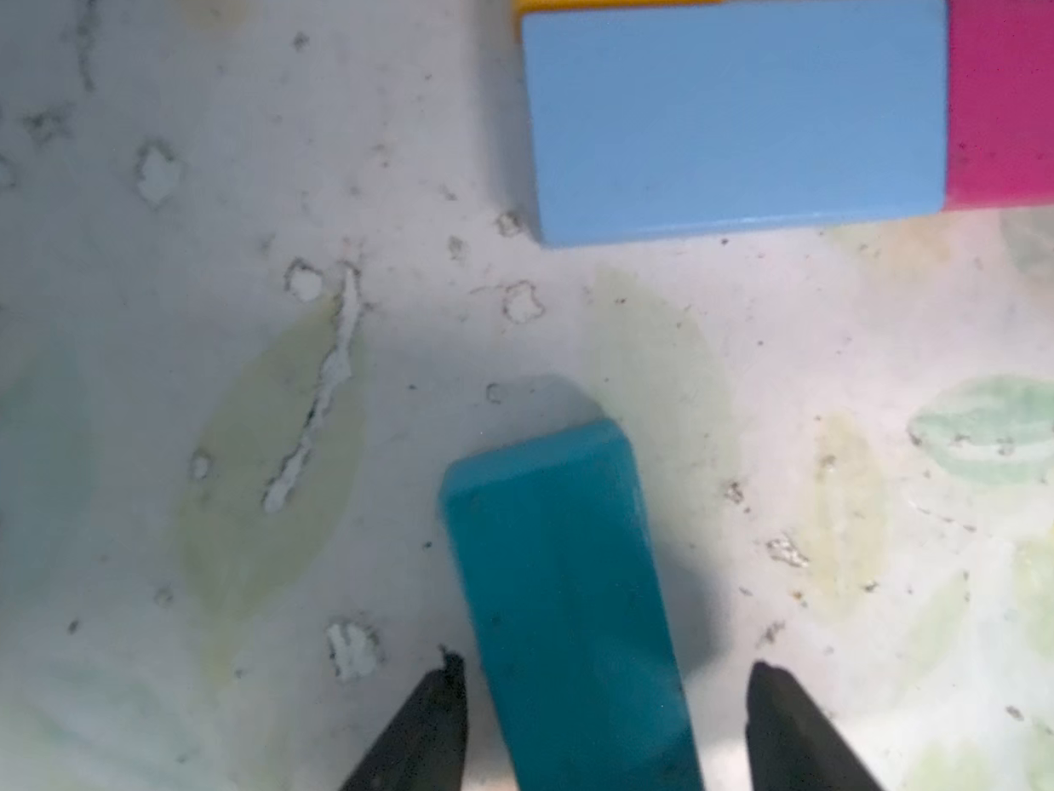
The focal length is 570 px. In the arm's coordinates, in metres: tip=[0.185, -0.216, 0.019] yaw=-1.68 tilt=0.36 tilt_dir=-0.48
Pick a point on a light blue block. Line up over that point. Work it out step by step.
Light blue block: at (767, 111)
Spot straight below the gripper: (609, 662)
Gap right in the image ≈ 0.020 m
Gap up in the image ≈ 0.081 m
Image right, in the arm's axes = (cos(yaw), sin(yaw)) = (cos(-1.68), sin(-1.68)) = (-0.109, -0.994)
Image up, in the arm's axes = (-sin(yaw), cos(yaw)) = (0.994, -0.109)
Move = gap right × image right + gap up × image up = 0.020 × (-0.109, -0.994) + 0.081 × (0.994, -0.109) = (0.078, -0.029) m
New position = tip + move = (0.185, -0.216) + (0.078, -0.029) = (0.263, -0.245) m
Distance to move = √(0.078² + (-0.029)²) = 0.083 m
Lined up to begin with (within 0.02 m)? 0.083 ≥ 0.02, so no
